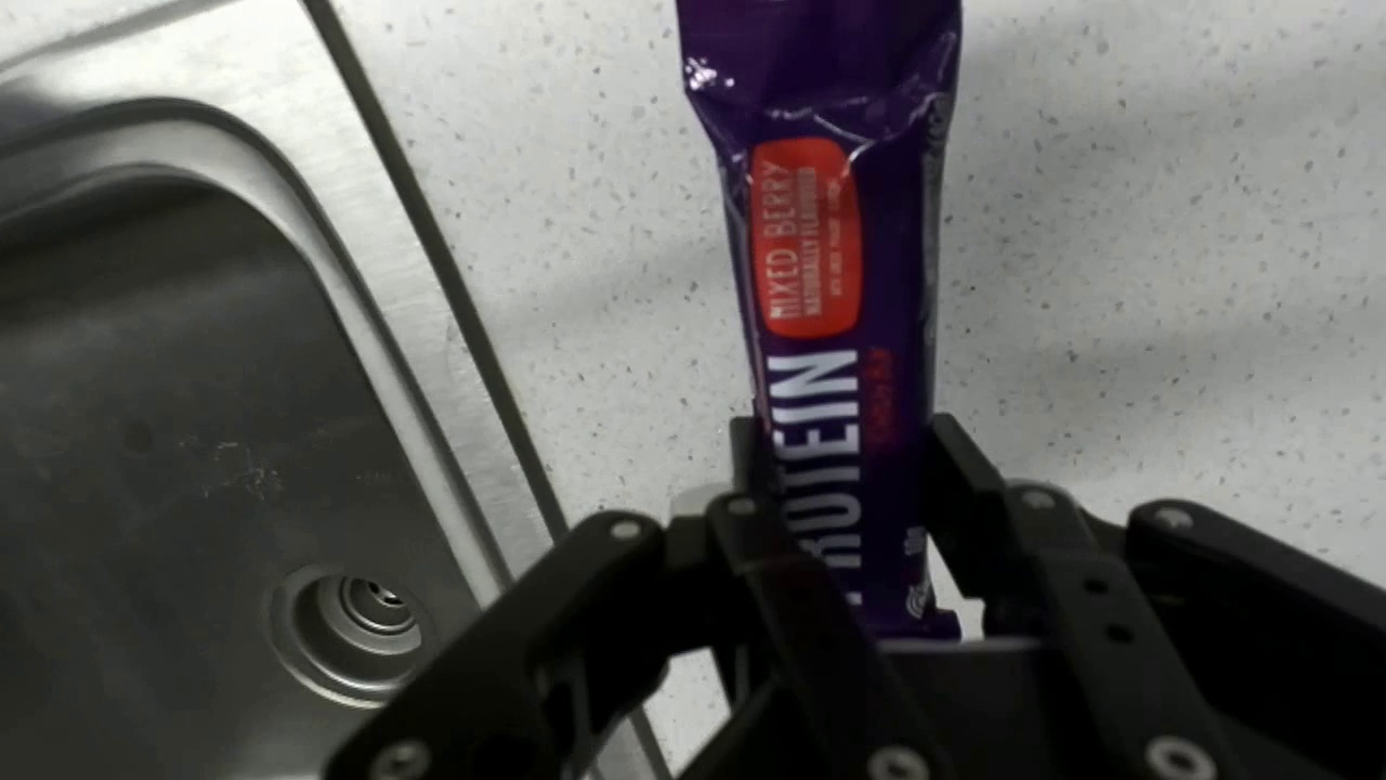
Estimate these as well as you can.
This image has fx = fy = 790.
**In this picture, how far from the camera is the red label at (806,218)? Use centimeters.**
13.3 centimeters.

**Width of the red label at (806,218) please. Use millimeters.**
18 millimeters.

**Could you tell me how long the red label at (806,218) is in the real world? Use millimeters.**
34 millimeters.

